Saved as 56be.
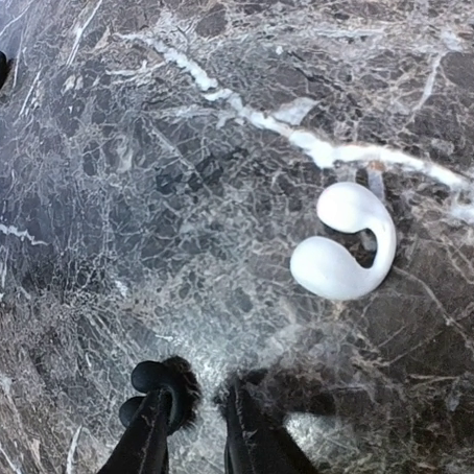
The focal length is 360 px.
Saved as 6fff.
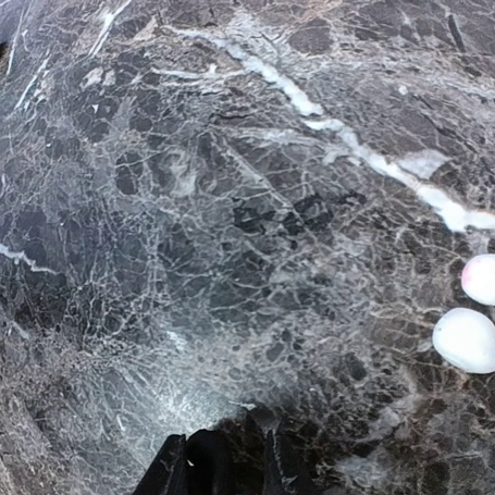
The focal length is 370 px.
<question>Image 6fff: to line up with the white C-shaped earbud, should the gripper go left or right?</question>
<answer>right</answer>
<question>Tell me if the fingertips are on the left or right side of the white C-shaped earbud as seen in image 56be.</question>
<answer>left</answer>
